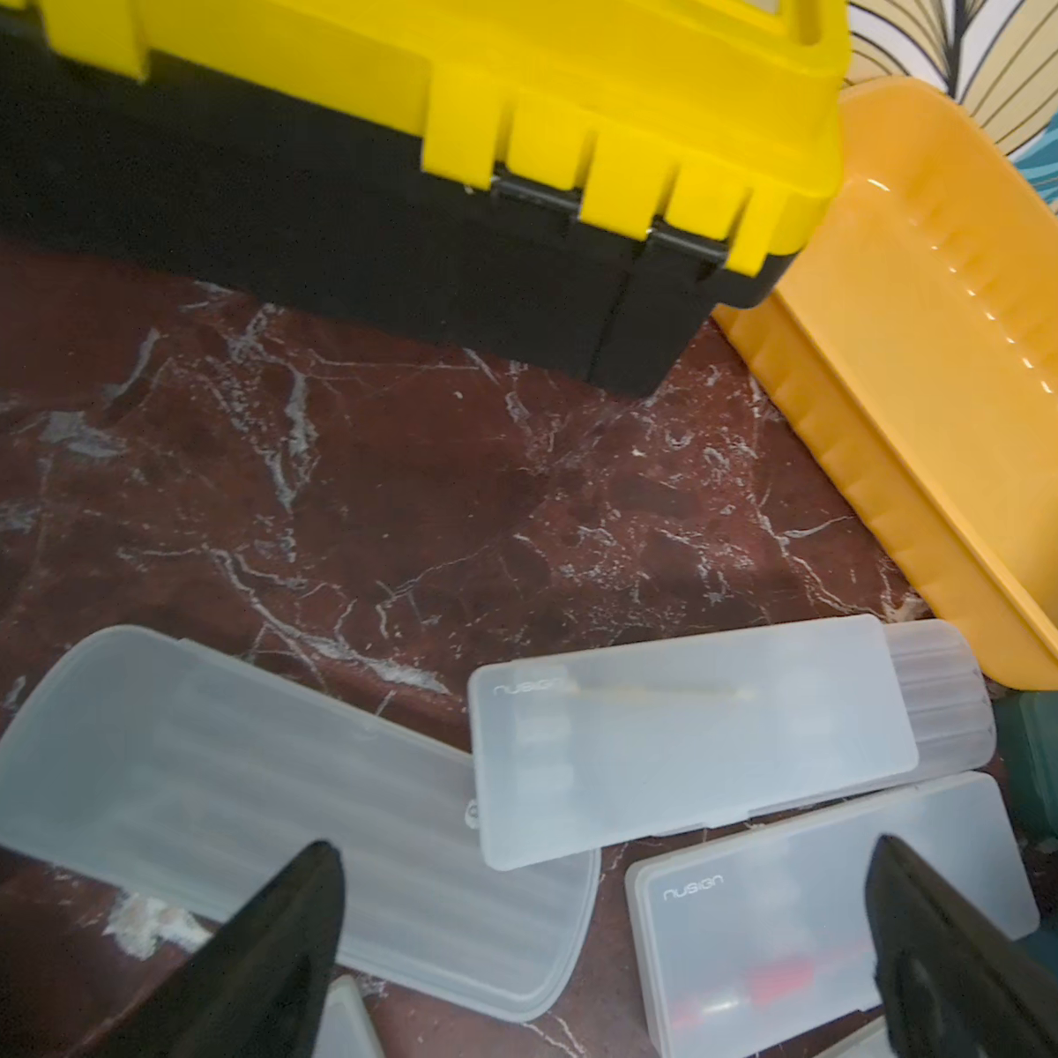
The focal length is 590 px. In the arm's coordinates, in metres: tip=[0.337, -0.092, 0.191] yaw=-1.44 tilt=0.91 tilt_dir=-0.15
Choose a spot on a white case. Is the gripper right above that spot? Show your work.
White case: at (754, 945)
Going straight down, the gripper lands at: (480, 820)
Offset right in the image ~ 0.120 m
Offset up in the image ~ -0.047 m
Image right, in the arm's axes = (cos(yaw), sin(yaw)) = (cos(-1.44), sin(-1.44)) = (0.130, -0.991)
Image up, in the arm's axes = (-sin(yaw), cos(yaw)) = (0.991, 0.130)
Move = offset right * image right + offset up * image up = 0.120 * (0.130, -0.991) + (-0.047) * (0.991, 0.130) = (-0.031, -0.125) m
New position = tip + move = (0.337, -0.092) + (-0.031, -0.125) = (0.306, -0.217) m
Length of the move = sqrt((-0.031)**2 + (-0.125)**2) = 0.129 m
Lined up (within 0.02 m)? 0.129 >= 0.02, so no
